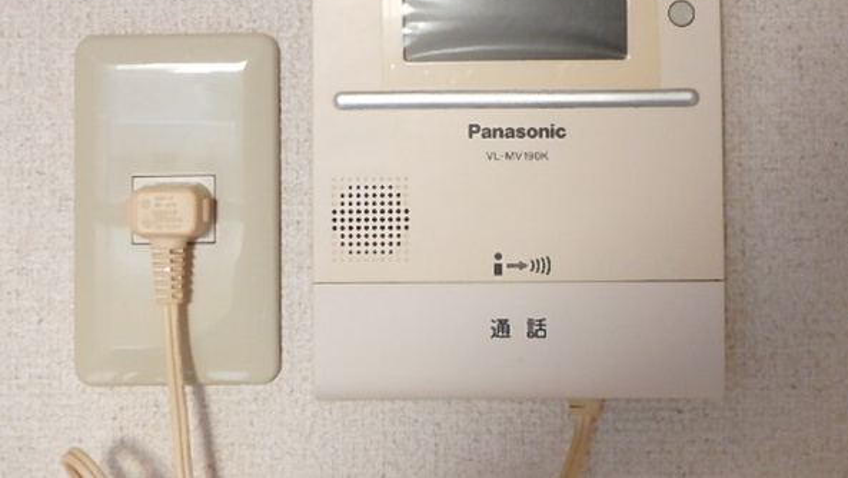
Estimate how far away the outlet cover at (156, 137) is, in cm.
48.1
